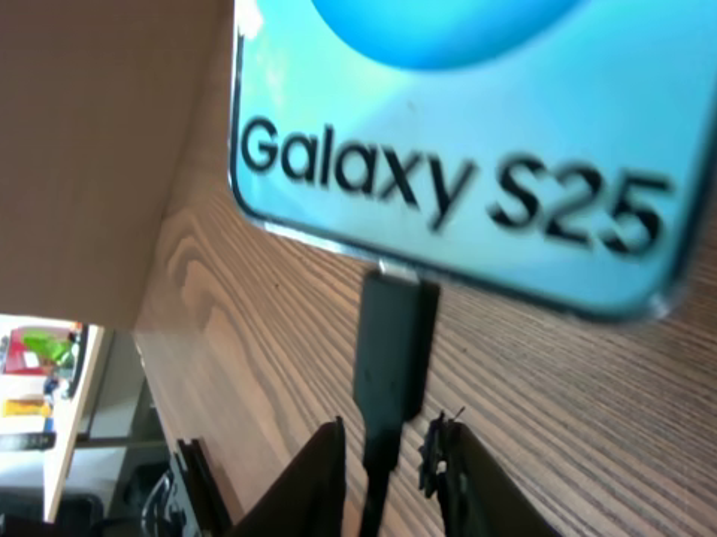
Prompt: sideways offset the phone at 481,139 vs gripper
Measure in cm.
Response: 1.1 centimetres right.

